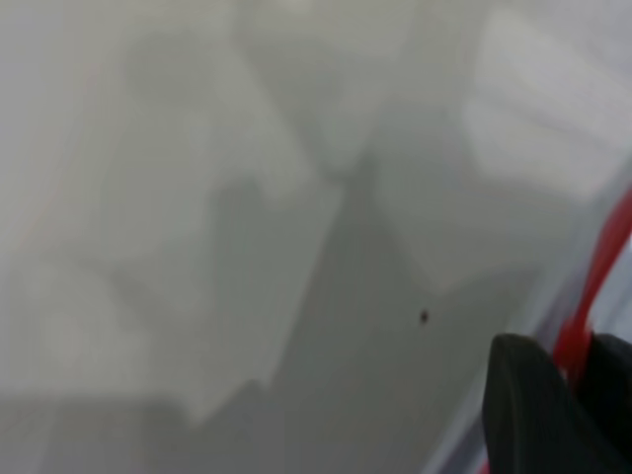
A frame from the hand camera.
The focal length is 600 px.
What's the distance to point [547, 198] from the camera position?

Roughly 0.323 m

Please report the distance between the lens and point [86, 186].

Roughly 0.223 m

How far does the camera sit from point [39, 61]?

Roughly 0.229 m

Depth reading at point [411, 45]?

Roughly 0.316 m

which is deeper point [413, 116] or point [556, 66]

Point [556, 66]

